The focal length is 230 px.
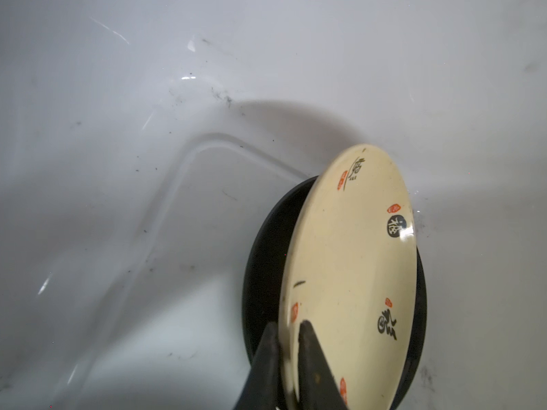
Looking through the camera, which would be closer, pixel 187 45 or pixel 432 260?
pixel 187 45

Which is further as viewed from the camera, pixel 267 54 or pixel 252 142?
pixel 252 142

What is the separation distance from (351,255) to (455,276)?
12.3 centimetres

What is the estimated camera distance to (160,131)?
14.0cm

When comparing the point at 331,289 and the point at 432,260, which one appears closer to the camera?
the point at 331,289

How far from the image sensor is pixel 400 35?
10.5 centimetres

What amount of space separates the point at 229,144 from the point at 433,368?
23.2 centimetres

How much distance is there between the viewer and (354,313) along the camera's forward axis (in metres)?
0.15

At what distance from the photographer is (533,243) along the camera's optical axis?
6.07 inches

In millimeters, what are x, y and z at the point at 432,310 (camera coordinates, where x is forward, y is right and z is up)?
(198, 141, -87)

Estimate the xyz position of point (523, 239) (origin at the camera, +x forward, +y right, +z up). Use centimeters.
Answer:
(15.9, 18.5, -2.4)

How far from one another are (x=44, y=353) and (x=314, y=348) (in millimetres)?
115

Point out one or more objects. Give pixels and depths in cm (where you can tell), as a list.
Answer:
- pale yellow plate (348,266): 13.9 cm
- black plate (266,249)

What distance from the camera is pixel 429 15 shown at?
0.313 feet

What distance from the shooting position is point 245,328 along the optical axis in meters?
0.12

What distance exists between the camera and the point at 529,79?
105 millimetres

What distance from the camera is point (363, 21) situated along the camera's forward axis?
10.5 centimetres

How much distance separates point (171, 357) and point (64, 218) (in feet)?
0.27
